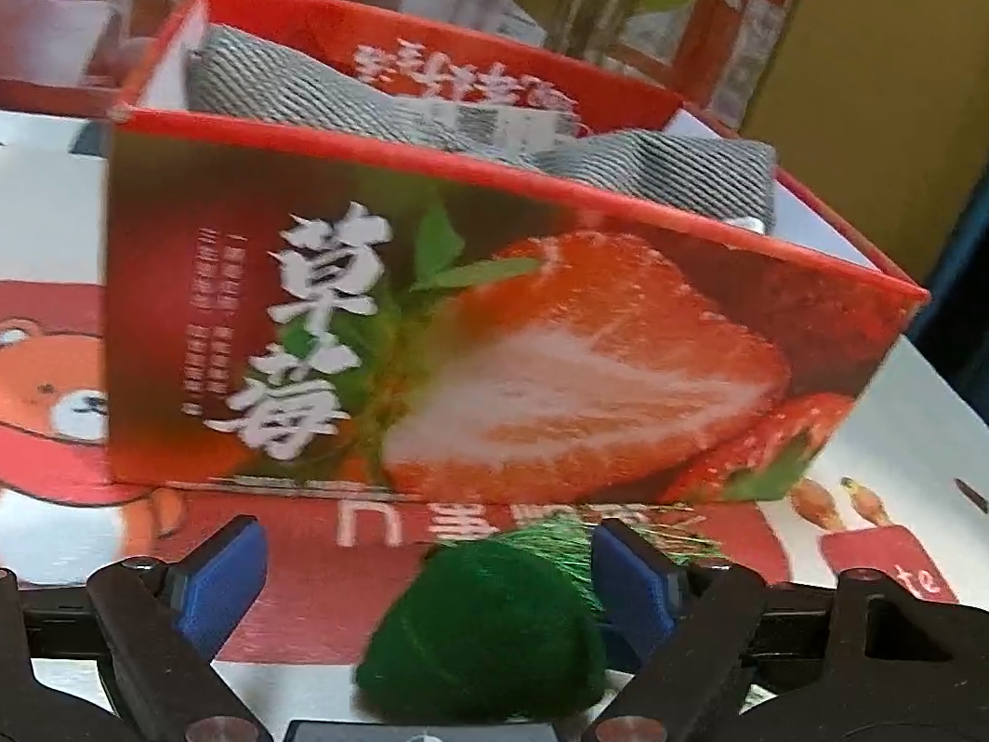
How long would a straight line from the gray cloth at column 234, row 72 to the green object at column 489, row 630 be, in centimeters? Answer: Going straight from the gray cloth at column 234, row 72 to the green object at column 489, row 630 covers 21.5 centimeters.
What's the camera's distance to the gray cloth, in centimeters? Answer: The gray cloth is at a depth of 24.3 centimeters.
